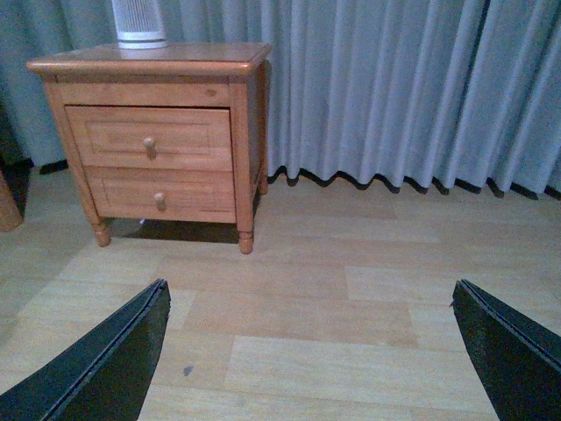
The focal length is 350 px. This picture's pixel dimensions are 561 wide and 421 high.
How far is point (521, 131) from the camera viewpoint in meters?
1.062

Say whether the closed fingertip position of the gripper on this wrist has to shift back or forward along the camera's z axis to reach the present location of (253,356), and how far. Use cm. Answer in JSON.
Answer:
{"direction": "forward", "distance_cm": 60.0}

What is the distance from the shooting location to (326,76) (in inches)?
41.03

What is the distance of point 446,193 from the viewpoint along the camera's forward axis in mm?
1294

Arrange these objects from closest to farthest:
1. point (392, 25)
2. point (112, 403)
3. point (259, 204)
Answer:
1. point (112, 403)
2. point (392, 25)
3. point (259, 204)

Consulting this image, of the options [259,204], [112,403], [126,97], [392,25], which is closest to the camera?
[112,403]

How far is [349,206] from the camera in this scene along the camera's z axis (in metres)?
1.222

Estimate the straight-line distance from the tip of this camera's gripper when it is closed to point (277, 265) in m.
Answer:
0.864

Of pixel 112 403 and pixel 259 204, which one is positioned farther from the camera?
pixel 259 204

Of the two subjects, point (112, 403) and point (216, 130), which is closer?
point (112, 403)

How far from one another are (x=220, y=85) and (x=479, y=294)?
72.5cm

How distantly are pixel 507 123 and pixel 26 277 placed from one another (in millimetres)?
1440

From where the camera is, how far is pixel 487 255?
38.82 inches

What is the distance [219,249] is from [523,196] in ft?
3.606

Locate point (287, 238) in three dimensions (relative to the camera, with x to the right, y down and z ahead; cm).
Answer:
(1.9, 7.1, 106.0)

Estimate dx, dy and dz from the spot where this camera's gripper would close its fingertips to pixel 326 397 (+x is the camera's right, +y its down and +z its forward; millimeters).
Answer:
(74, 307, 525)

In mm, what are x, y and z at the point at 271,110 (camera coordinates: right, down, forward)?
(-30, -331, 1114)

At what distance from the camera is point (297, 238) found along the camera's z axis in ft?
3.482

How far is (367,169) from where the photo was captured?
1186 millimetres

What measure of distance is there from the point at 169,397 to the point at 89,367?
2.139ft

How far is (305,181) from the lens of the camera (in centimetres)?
138.3

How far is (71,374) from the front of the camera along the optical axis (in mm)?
65

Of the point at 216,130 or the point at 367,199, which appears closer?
the point at 216,130

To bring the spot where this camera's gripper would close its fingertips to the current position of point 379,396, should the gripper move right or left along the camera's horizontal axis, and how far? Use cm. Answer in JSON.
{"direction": "right", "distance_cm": 17.0}

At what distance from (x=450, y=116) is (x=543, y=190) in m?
0.432

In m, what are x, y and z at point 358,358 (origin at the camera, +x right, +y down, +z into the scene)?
(0.155, 0.289, 0.699)

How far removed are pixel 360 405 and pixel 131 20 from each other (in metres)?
0.953
